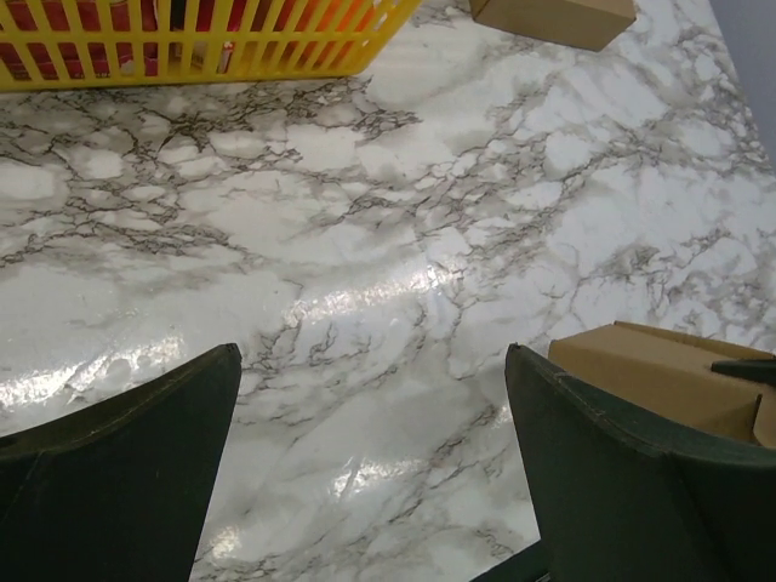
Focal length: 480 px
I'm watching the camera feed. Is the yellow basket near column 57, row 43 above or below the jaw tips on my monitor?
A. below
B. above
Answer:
B.
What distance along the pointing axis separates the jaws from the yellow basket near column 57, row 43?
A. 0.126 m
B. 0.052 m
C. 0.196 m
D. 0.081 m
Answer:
C.
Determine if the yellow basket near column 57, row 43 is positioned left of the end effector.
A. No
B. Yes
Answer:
B.
